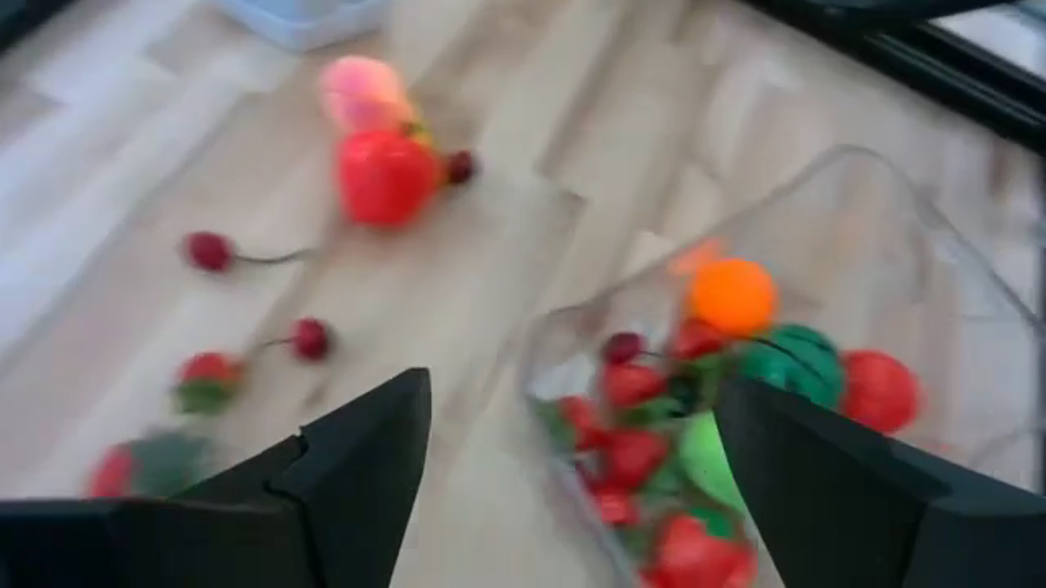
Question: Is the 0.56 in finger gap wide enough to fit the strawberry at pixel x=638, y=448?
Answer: no

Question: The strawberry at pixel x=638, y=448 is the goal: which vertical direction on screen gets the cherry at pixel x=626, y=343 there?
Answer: down

